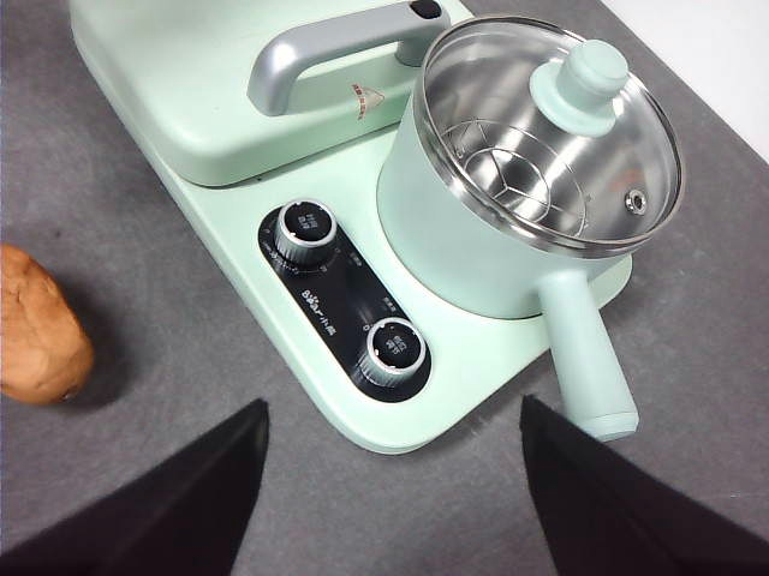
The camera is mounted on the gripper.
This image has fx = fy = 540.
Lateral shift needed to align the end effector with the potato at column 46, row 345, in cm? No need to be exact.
Probably 17 centimeters left.

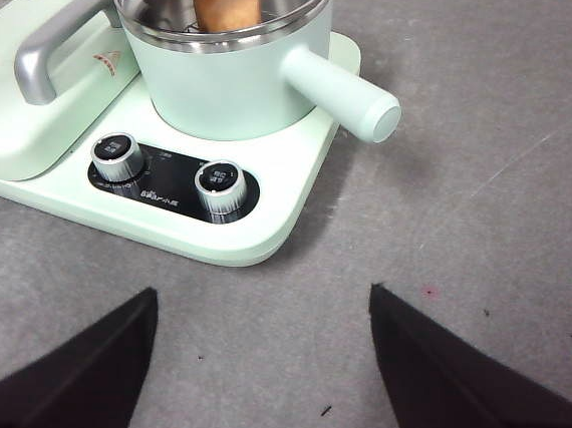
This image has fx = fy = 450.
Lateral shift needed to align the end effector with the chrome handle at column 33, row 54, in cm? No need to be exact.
Probably 16 centimeters left.

